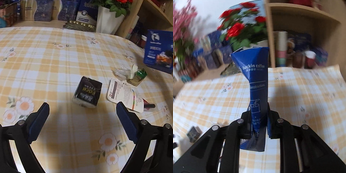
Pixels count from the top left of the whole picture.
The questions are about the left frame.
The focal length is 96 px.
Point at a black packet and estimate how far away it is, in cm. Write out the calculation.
Location: (87, 93)
Endpoints: (76, 88), (99, 96)
Apparent span = √((99 − 76)² + (96 − 88)²) = 24 px
Actual span ≈ 5.0 cm
Distance from the camera = focal length × actual span ÷ apparent span = 96 × 5.0 ÷ 24 = 20.0 cm
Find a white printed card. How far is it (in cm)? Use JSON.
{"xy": [124, 95], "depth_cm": 21.3}
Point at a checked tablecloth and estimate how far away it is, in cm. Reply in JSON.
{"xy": [52, 67], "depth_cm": 23.6}
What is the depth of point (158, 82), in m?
0.346
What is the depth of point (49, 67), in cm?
23.4
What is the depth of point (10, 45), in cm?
24.9
